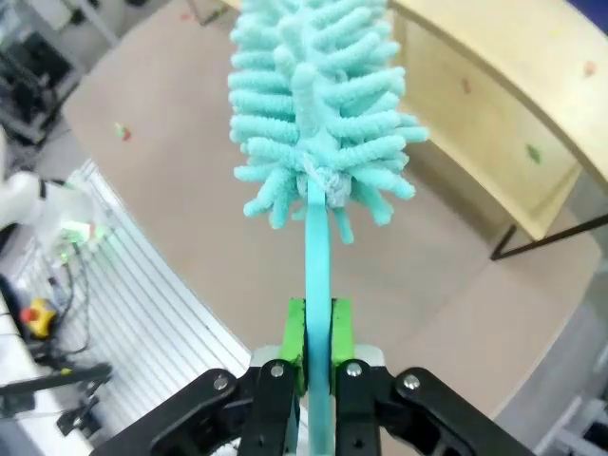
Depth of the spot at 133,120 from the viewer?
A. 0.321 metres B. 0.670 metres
B. 0.670 metres
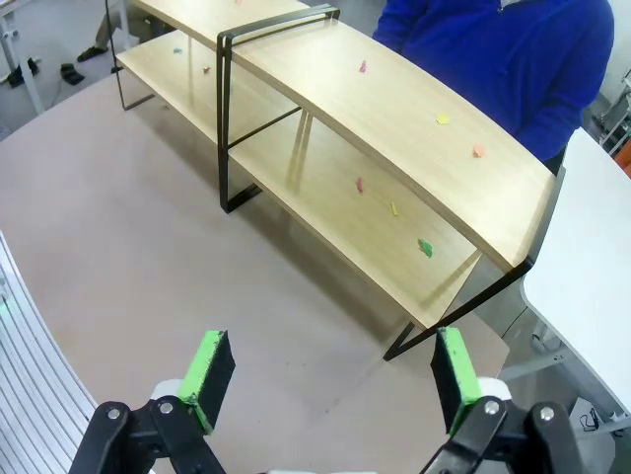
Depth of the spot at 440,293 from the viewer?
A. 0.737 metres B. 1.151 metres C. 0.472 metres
C. 0.472 metres
